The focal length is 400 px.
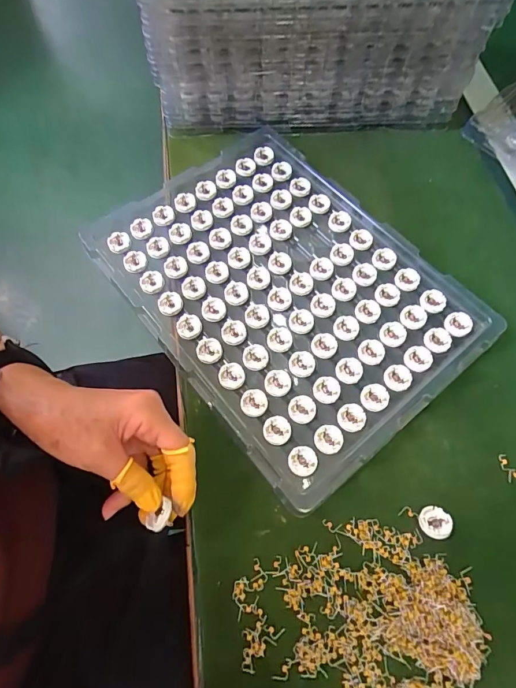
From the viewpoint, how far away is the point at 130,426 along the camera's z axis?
0.27m

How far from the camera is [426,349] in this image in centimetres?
36.1

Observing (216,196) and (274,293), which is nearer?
(274,293)

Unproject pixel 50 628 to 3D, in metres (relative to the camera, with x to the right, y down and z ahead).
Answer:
(-0.185, 0.254, 0.356)

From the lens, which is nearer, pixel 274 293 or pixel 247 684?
pixel 247 684

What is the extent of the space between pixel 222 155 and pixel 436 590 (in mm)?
464

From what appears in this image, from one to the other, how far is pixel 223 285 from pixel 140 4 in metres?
0.27

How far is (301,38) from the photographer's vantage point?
38.8cm

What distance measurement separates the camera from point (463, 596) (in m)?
0.29

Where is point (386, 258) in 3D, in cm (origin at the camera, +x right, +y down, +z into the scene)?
(13.0, -8.7, 40.2)

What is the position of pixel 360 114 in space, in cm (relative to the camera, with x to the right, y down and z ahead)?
(12.3, -27.4, 47.3)

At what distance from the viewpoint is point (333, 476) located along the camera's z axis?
1.040ft

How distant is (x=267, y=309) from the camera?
0.38 m

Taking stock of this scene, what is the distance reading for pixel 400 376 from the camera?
0.35 meters

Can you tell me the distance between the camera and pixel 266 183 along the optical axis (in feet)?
1.45

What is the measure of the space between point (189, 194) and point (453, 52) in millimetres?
314

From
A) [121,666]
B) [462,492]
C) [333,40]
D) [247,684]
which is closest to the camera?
[247,684]

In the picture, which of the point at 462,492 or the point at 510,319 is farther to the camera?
the point at 510,319

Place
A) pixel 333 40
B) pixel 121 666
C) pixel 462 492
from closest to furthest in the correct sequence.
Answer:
pixel 462 492 → pixel 121 666 → pixel 333 40

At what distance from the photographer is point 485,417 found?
0.35 m

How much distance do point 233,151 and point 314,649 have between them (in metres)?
0.49

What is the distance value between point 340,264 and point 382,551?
25.9cm

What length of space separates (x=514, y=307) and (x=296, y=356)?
0.725 feet
